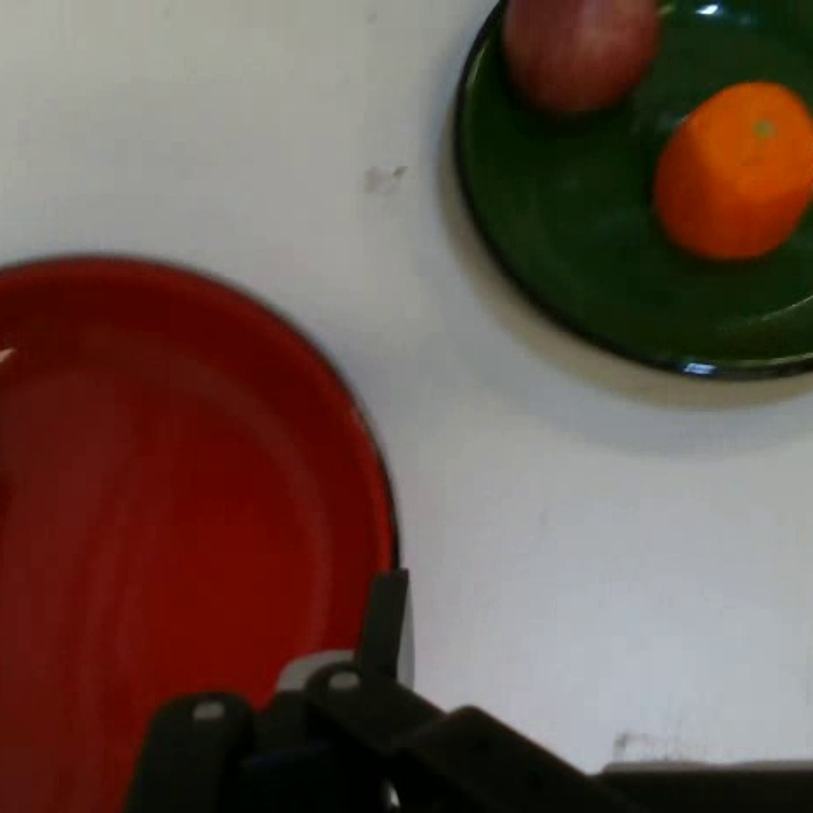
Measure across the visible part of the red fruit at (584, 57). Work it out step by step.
True size ≈ 6.2 cm
Opposite edges: (505, 57), (652, 57)
Size in the image = 652 − 505 = 147 px
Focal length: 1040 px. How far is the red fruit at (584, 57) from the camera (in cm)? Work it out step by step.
Distance = focal length × true size ÷ size in the image = 1040 × 6.2 ÷ 147 = 43.9 cm
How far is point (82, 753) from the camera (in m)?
0.384
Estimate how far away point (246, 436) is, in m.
0.423
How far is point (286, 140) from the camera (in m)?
0.477
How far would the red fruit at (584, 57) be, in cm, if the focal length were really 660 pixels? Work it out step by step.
Distance = focal length × true size ÷ size in the image = 660 × 6.2 ÷ 147 = 27.8 cm
